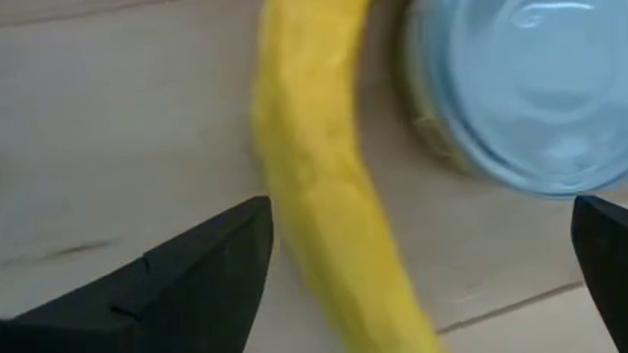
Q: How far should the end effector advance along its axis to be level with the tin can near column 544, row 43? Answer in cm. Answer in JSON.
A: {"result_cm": 4.7}
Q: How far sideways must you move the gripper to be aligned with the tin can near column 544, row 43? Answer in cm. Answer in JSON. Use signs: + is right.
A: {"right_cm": 3.7}
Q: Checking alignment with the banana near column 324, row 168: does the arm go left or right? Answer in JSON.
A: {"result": "left"}
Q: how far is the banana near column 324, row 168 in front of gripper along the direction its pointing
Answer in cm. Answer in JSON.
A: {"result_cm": 1.3}
